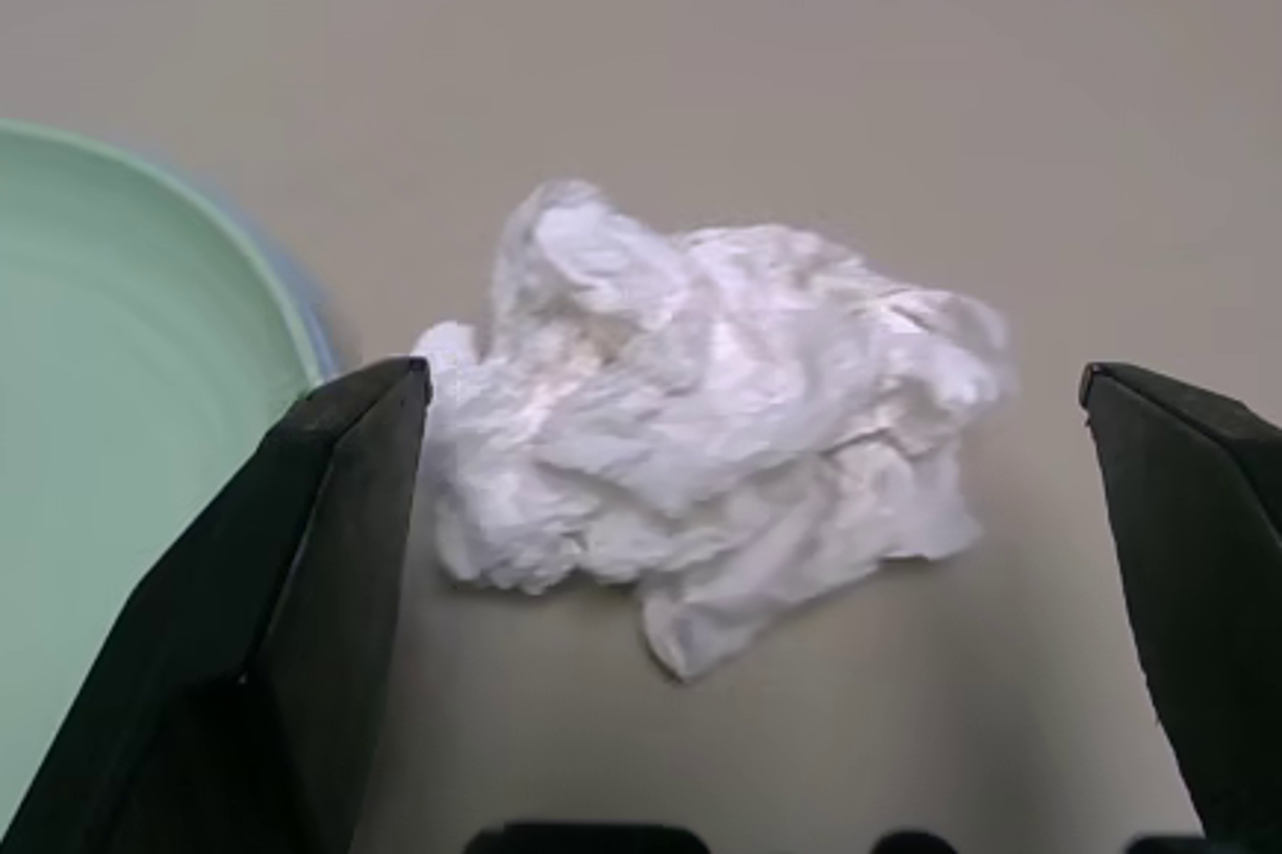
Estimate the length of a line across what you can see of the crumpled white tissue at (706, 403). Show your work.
True size ≈ 6.0 cm
Opposite edges: (651, 651), (745, 228)
Size in the image = √((745 - 651)² + (651 - 228)²) = 433 px
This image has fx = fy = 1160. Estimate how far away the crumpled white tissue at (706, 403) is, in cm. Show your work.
Depth = focal length × true size / size in the image = 1160 × 6.0 / 433 = 16.1 cm
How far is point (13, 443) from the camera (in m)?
0.183
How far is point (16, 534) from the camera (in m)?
0.173
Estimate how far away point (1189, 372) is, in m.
0.180
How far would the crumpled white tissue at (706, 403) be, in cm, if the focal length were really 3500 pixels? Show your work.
Depth = focal length × true size / size in the image = 3500 × 6.0 / 433 = 48.5 cm
